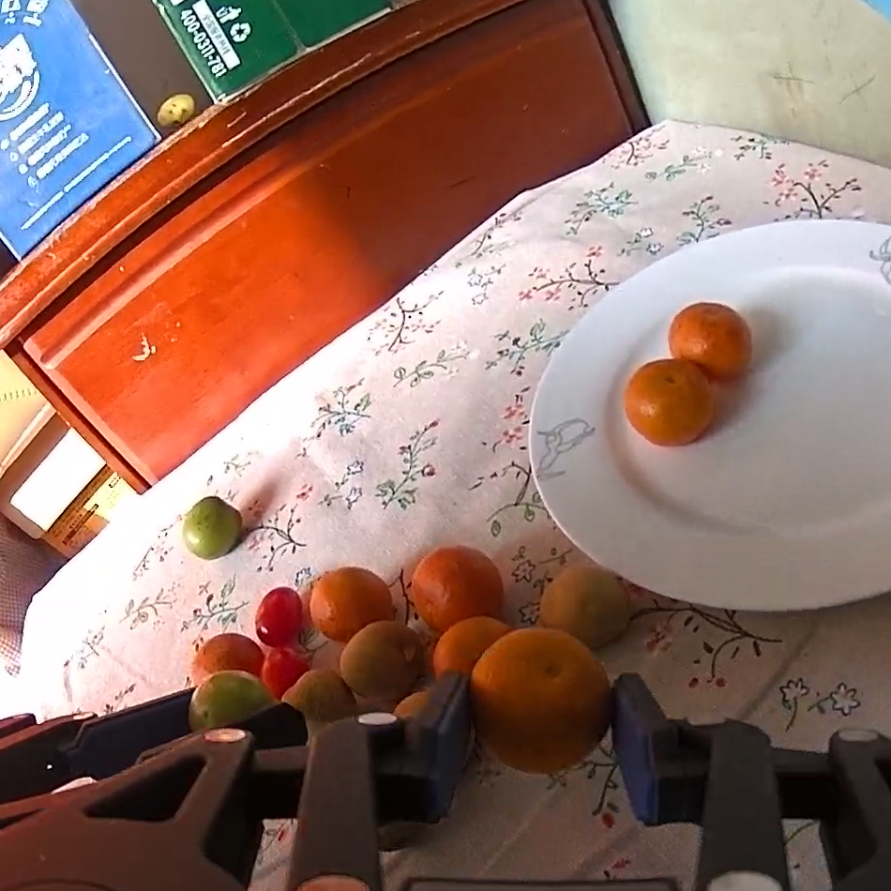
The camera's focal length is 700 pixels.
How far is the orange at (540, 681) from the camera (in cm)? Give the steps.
Physical span ≈ 2.9 cm
Endpoints: (540, 627), (540, 773)
Apparent span = 773 - 627 = 146 px
Distance = focal length * physical span / apparent span = 700 * 2.9 / 146 = 13.9 cm
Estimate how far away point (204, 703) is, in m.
0.19
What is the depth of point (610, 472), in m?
0.26
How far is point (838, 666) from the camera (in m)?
0.19
